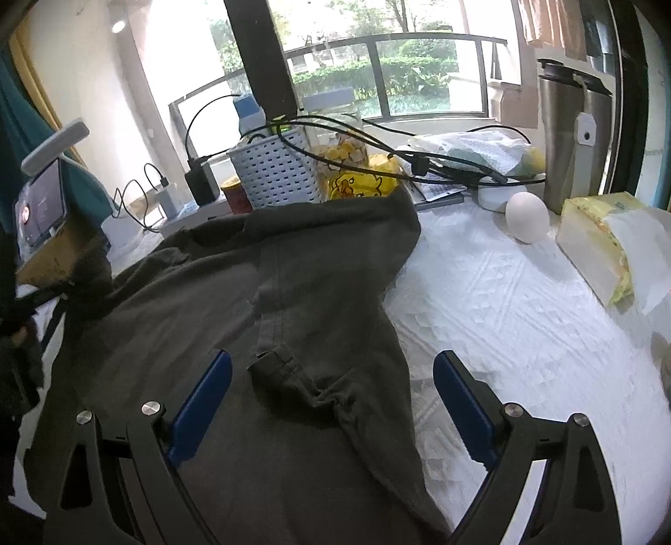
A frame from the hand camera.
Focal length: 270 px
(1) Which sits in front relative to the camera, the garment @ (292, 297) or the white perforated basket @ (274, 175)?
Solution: The garment.
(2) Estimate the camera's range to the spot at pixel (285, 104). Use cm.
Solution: About 37.2 centimeters.
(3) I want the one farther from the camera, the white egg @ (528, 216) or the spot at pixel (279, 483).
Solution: The white egg @ (528, 216).
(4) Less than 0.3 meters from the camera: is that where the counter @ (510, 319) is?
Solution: Yes.
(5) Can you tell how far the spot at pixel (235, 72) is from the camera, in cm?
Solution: About 138.6 centimeters.
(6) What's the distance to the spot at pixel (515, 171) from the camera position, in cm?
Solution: About 23.1 centimeters.
